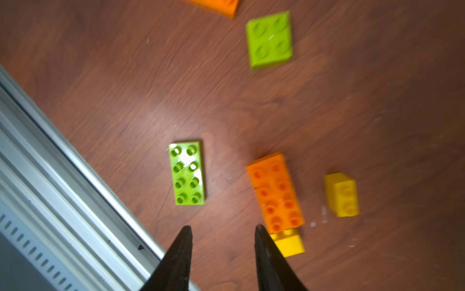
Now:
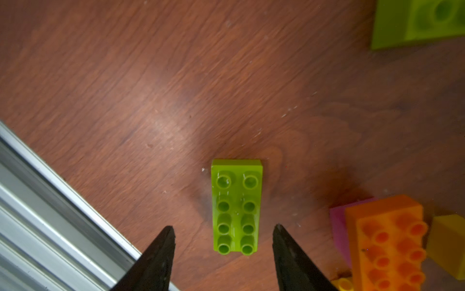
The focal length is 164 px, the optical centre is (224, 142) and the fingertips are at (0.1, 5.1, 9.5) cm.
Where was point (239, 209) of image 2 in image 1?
[187, 172]
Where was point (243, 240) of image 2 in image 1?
[192, 194]
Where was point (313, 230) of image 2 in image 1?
[244, 189]
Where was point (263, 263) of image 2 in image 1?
[214, 219]
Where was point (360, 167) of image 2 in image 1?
[264, 141]
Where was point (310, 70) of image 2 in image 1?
[220, 85]
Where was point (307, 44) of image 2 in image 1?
[215, 71]
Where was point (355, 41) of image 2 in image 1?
[242, 66]
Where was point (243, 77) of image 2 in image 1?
[183, 92]
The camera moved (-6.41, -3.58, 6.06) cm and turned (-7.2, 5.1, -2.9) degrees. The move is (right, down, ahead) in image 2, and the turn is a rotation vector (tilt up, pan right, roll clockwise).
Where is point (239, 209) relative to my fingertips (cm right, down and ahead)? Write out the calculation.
Match in image 1: (187, 172)
Lens distortion: small
Corrected for the turn = (187, 172) rotated by (7.2, -5.1, 2.9) degrees = (171, 149)
Shift in x = 171 - 239 = -68 px
Pixels from centre = 171 - 224 = -53 px
Depth = (focal length * move right - pixels from centre * move ahead) / shift = (164 * (-6.41) - (-53) * 6.06) / (-68) = (-1051.24 - (-321.18)) / (-68) = -730.06 / (-68) = 10.7 cm
Right of the camera ≈ 0.9 cm
Down from the camera ≈ 4.1 cm
From the fingertips = (right, down, depth) - fingertips = (0.9, 4.1, 10.7) - (0.1, 5.1, 9.5) = (0.8, -1.0, 1.2) cm
Between the fingers? no
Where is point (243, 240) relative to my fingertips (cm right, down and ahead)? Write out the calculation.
Match in image 1: (192, 194)
Lens distortion: small
Corrected for the turn = (192, 194) rotated by (7.2, -5.1, 2.9) degrees = (176, 171)
Shift in y = 171 - 240 = -69 px
Pixels from centre = 171 - 142 = 29 px
Depth = (focal length * move down - pixels from centre * move ahead) / shift = (164 * (-3.58) - 29 * 6.06) / (-69) = (-587.12 - 175.74) / (-69) = -762.86 / (-69) = 11.1 cm
Right of the camera ≈ 1.3 cm
Down from the camera ≈ 6.2 cm
From the fingertips = (right, down, depth) - fingertips = (1.3, 6.2, 11.1) - (0.1, 5.1, 9.5) = (1.2, 1.1, 1.6) cm
Between the fingers? maybe
